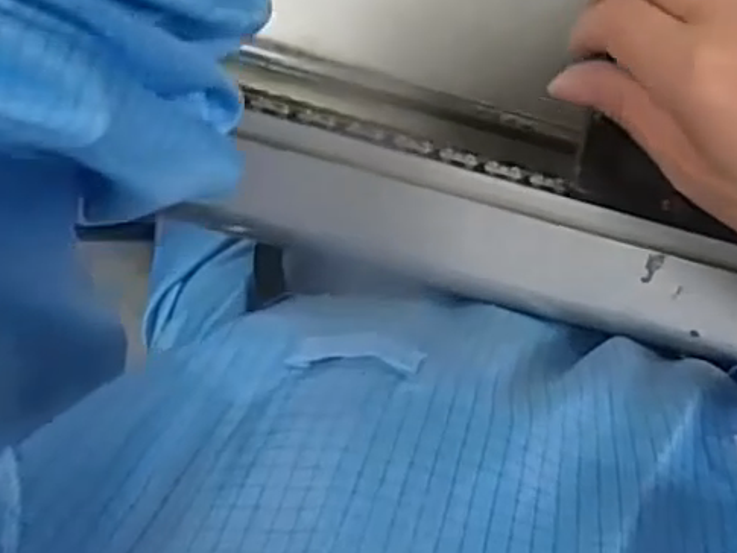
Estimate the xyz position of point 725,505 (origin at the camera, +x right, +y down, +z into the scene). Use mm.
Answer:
(100, 64, 234)

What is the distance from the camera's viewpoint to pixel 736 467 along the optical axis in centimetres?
24.7

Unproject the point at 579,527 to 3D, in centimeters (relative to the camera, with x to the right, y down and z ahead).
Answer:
(5.3, 6.1, 21.5)

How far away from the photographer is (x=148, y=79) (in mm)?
256

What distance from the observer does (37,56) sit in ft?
0.761

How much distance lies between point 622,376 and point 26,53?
20.0cm

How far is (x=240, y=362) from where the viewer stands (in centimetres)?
25.8

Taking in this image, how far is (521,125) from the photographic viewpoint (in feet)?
1.280

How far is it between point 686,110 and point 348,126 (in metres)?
0.146

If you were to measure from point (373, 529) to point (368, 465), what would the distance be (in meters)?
0.016

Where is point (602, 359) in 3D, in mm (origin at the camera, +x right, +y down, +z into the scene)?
(83, 29, 298)

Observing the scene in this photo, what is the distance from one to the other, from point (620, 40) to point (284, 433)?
0.154m

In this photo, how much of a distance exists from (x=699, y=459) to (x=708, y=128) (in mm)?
98

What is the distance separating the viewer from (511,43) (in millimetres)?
414

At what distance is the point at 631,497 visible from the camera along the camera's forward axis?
0.731ft

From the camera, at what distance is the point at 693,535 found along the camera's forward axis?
0.225 metres

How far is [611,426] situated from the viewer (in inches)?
9.77
